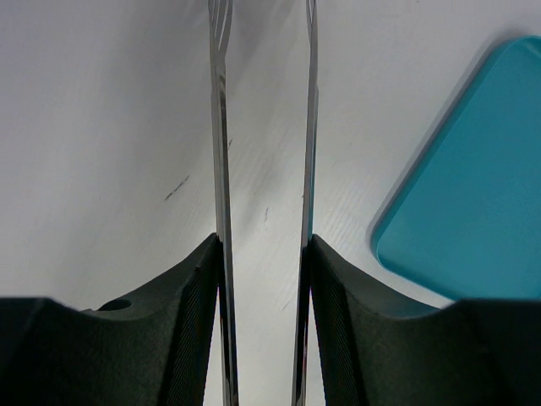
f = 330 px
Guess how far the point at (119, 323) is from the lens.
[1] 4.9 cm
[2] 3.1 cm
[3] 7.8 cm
1
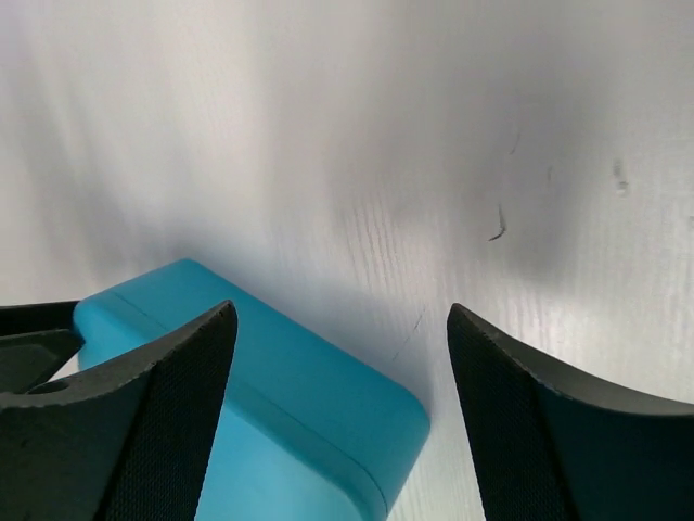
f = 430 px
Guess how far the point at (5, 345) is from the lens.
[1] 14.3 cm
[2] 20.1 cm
2
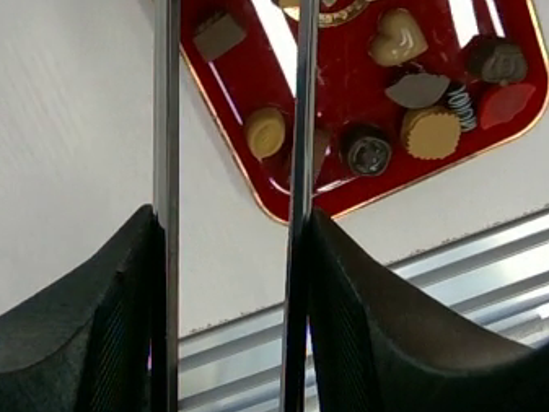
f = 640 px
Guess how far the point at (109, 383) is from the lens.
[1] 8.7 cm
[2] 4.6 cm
1
